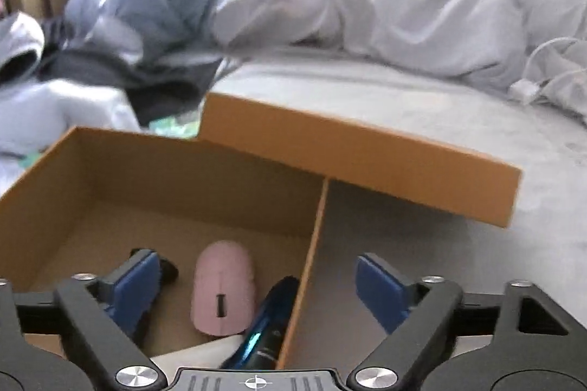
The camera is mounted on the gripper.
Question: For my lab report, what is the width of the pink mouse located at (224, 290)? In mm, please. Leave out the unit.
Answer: 55

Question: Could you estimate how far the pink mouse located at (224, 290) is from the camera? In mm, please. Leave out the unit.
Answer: 349

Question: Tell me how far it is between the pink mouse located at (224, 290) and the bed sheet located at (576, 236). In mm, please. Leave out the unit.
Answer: 429

